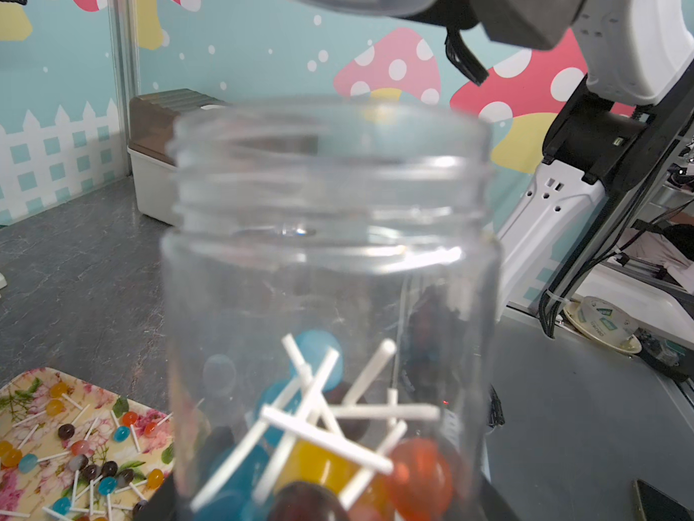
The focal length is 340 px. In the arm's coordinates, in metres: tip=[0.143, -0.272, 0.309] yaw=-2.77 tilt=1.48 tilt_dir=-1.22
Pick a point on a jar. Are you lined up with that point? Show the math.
Jar: pixel (331, 287)
Going straight down, the gripper lands at: (322, 447)
Error right in the picture ≈ -0.011 m, after correcting for the viewing angle (in raw pixels, the point is right of the landing spot)
Error up in the picture ≈ -0.008 m, after correcting for the viewing angle (in raw pixels, the point is above the landing spot)
Picture right, in the arm's axes = (cos(yaw), sin(yaw)) = (cos(-2.77), sin(-2.77)) = (-0.932, -0.363)
Picture up, in the arm's axes = (-sin(yaw), cos(yaw)) = (0.363, -0.932)
Move = error right × picture right + error up × picture up = -0.011 × (-0.932, -0.363) + (-0.008) × (0.363, -0.932) = (0.007, 0.011) m
Goal = tip + move = (0.143, -0.272) + (0.007, 0.011) = (0.150, -0.261) m
Distance to move = √(0.007² + 0.011²) = 0.013 m
Lined up (within 0.02 m)? 0.013 < 0.02, so yes
